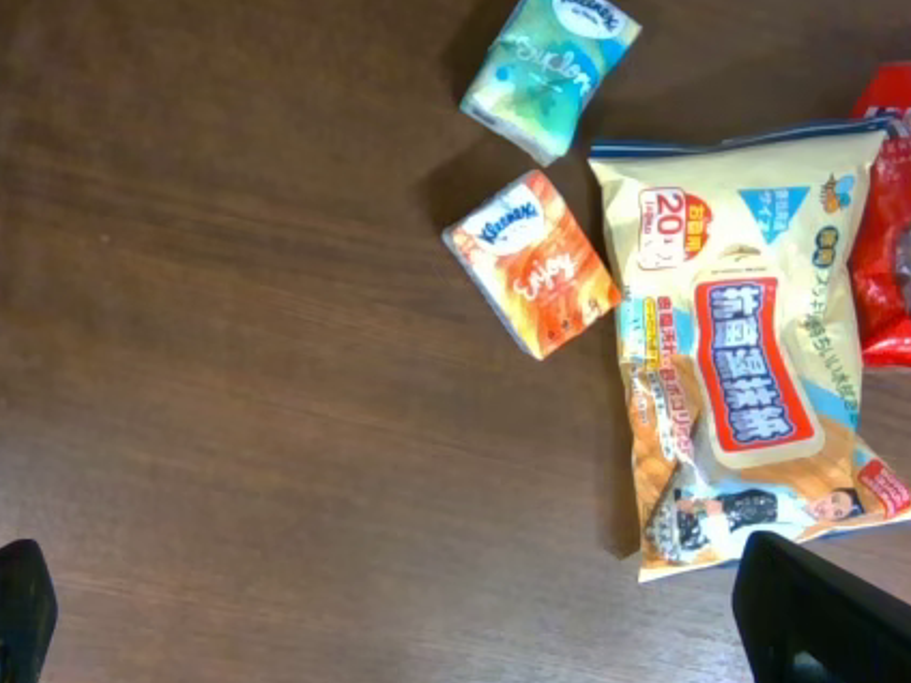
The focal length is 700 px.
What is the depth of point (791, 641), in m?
0.083
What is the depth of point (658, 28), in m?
0.348
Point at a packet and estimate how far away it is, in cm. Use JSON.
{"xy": [733, 218], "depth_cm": 32.5}
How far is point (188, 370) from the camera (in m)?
0.335
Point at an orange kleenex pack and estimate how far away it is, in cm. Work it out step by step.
Location: (523, 252)
Edge pixels: (490, 201), (581, 329)
Span in the image = sqrt((581 - 490)^2 + (329 - 201)^2) = 157 px
Real span: about 7.3 cm
Depth = focal length * real span / span in the image = 700 * 7.3 / 157 = 32.5 cm
